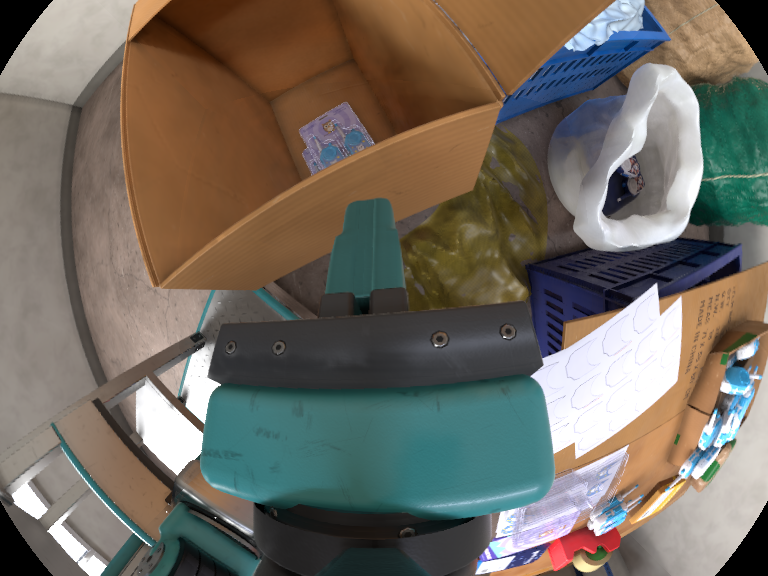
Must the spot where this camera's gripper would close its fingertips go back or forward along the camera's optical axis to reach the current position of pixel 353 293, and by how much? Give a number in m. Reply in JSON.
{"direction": "back", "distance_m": 0.044}

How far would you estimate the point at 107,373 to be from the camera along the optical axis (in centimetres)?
100.7

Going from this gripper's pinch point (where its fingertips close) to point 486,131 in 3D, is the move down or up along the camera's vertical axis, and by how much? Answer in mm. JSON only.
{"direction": "up", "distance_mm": 79}

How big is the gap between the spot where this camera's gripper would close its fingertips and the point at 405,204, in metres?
0.127

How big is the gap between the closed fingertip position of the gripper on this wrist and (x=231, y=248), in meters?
0.121

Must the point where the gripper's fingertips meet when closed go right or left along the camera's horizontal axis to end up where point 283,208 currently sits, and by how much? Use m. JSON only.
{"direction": "left", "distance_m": 0.061}

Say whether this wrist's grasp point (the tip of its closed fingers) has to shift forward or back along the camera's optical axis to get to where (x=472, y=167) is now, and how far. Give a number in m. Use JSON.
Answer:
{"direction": "forward", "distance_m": 0.079}

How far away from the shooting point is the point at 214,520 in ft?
0.579

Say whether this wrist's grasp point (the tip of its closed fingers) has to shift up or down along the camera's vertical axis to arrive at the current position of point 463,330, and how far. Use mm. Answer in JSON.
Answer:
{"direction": "down", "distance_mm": 39}

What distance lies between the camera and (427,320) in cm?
6.7

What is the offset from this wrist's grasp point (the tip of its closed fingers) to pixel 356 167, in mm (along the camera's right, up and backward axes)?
(-12, 44, -20)

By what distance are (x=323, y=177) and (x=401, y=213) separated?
5.12 inches

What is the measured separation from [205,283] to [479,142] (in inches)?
10.46

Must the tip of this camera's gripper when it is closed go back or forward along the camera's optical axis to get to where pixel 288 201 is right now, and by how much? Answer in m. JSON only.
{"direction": "forward", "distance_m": 0.026}

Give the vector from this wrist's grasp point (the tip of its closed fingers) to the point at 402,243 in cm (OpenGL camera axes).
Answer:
(5.2, 8.6, -54.6)

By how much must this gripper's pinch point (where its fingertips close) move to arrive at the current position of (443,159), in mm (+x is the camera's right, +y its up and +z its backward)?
(48, 66, -48)

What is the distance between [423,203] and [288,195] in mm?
150

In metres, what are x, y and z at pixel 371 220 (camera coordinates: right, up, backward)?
(-0.005, 0.027, -0.103)

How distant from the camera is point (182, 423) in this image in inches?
16.61

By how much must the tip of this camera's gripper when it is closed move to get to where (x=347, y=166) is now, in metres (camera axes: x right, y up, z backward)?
(-0.017, 0.043, -0.015)
